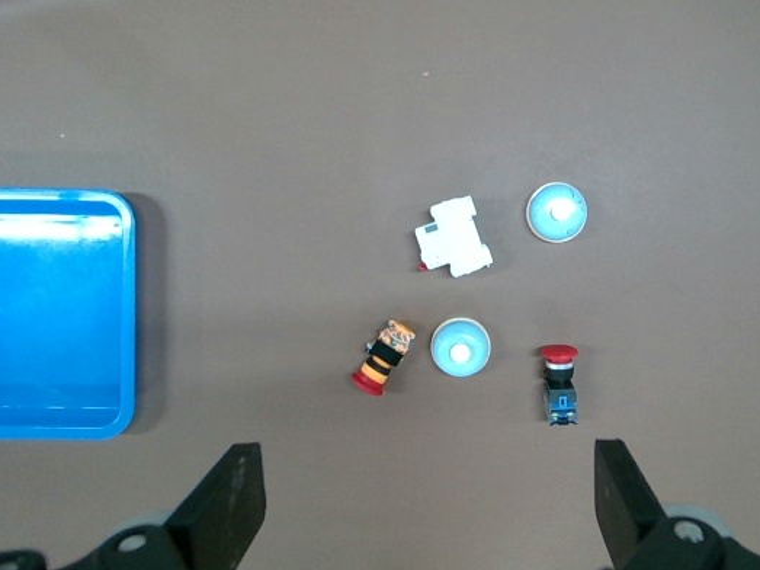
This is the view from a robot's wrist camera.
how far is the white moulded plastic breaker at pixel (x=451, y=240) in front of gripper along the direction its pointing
420 mm
